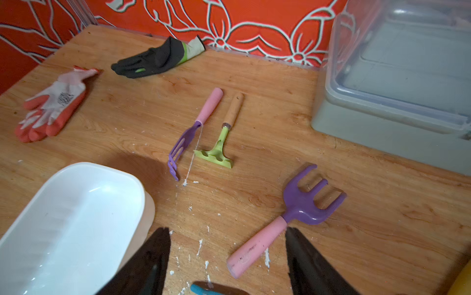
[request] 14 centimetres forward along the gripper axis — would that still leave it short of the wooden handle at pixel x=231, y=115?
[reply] Yes.
